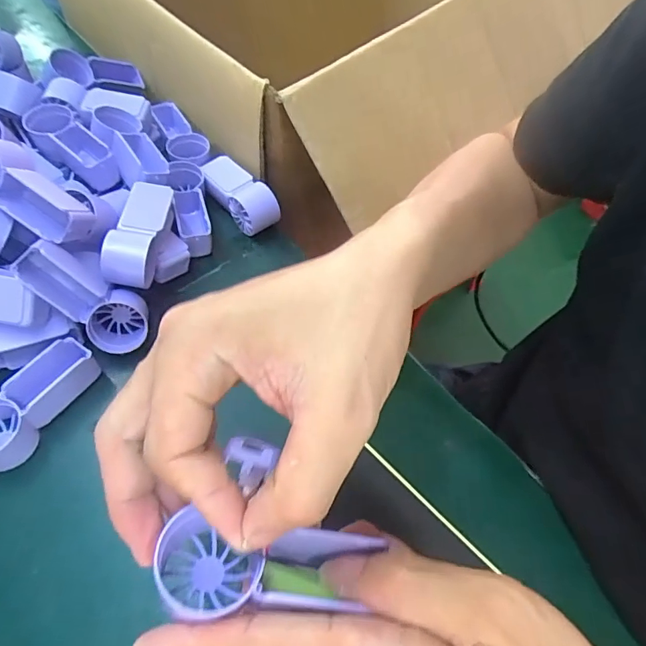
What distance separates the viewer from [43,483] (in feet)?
1.001

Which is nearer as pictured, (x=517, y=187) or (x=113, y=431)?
(x=113, y=431)

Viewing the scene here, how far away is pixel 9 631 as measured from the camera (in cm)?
26.5

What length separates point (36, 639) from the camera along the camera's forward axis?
26.7 cm

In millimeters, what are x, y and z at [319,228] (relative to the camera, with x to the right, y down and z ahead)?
(-3, -108, 527)

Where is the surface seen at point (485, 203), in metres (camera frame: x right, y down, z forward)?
(0.101, -0.074, 0.286)

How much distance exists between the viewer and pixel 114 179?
0.402 meters

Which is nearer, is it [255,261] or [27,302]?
[27,302]

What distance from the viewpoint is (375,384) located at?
0.158 meters

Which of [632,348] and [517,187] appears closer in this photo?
[632,348]

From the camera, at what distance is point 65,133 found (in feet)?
1.322

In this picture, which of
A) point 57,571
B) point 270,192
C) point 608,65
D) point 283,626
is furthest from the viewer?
point 270,192

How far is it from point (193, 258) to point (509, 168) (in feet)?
0.860

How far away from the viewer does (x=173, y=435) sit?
0.154 m

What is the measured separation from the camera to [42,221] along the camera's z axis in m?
0.313

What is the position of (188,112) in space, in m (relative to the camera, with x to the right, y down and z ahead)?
(-0.142, -0.222, 0.483)

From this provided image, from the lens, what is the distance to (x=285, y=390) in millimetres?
160

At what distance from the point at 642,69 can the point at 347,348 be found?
0.213 m

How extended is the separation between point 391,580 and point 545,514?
20.0cm

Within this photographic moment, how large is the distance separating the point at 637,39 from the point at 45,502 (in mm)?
434

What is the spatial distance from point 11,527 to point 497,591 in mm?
289

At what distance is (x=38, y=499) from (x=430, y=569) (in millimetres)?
263

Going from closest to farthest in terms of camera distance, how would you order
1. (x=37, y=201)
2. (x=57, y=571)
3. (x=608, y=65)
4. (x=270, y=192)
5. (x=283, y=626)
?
(x=283, y=626) → (x=608, y=65) → (x=57, y=571) → (x=37, y=201) → (x=270, y=192)
